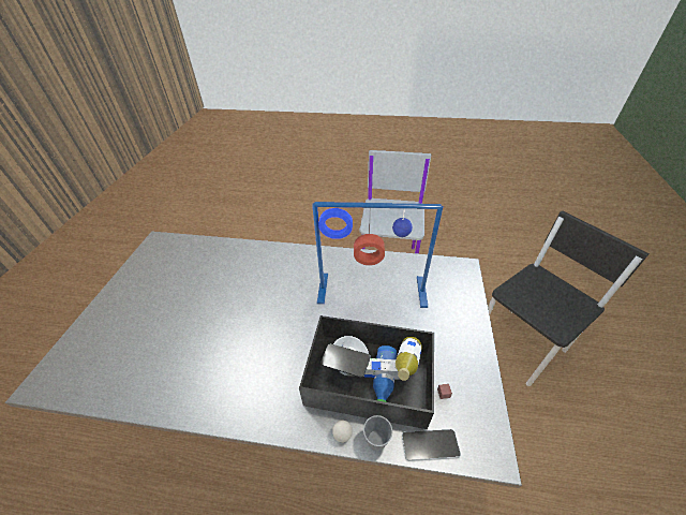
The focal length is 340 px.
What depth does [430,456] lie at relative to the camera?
945 millimetres

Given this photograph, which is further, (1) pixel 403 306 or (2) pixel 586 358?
(2) pixel 586 358

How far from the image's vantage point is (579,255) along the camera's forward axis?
1.826 metres

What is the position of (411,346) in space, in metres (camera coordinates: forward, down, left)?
(1.048, 0.272, -0.209)

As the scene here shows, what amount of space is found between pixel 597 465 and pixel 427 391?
4.426 feet

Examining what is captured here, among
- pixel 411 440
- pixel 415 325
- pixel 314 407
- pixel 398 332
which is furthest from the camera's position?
pixel 415 325

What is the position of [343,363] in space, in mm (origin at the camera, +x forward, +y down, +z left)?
(1059, 328, -2)

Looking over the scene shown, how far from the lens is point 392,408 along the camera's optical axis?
0.948 metres

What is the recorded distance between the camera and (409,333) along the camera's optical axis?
3.679 ft

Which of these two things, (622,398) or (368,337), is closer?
(368,337)

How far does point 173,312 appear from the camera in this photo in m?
1.331

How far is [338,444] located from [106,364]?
844 mm

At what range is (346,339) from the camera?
3.789 ft

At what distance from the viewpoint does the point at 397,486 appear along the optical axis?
1.659m

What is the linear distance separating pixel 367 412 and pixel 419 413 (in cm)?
15.6

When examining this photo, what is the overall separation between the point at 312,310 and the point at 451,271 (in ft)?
2.016

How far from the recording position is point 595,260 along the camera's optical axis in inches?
69.51
